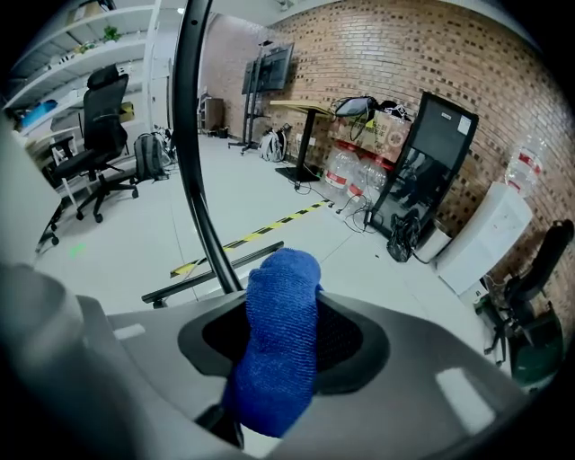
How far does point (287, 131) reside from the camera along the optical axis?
1.571m

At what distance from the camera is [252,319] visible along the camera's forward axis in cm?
7.1

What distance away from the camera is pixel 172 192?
0.813m

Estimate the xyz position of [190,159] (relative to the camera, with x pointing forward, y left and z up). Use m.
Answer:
(0.178, 0.148, 0.109)

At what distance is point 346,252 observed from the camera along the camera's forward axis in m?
0.673

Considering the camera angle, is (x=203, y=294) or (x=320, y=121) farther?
(x=320, y=121)

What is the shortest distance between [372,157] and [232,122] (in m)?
3.069

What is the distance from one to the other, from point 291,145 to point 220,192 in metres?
1.239

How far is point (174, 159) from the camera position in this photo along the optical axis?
1.209m

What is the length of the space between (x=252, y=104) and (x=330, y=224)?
1860 millimetres

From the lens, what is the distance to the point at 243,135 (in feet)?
5.858

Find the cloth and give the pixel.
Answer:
(271,365)

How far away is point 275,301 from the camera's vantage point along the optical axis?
0.074 metres

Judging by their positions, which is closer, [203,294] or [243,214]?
[203,294]

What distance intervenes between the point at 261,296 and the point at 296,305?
2.1 cm

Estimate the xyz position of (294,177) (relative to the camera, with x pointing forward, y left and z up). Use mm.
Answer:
(1241, -94, 480)

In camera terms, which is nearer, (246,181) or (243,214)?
(243,214)

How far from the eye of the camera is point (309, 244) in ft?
2.205
